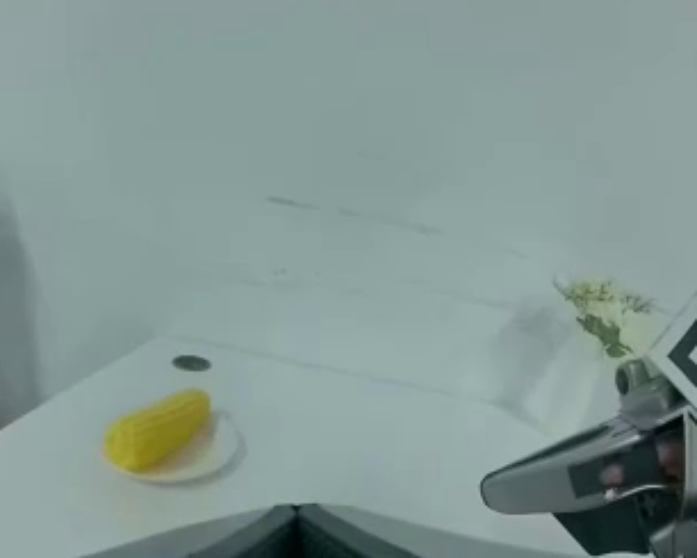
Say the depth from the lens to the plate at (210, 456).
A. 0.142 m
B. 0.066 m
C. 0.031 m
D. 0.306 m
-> D. 0.306 m
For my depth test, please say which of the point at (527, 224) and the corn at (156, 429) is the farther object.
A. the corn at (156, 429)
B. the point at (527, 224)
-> B. the point at (527, 224)
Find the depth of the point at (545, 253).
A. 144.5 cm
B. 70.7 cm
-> B. 70.7 cm
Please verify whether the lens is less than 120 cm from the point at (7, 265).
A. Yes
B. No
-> A. Yes
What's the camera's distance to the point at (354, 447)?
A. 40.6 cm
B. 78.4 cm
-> A. 40.6 cm
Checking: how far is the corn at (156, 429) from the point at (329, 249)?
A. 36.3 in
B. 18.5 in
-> B. 18.5 in
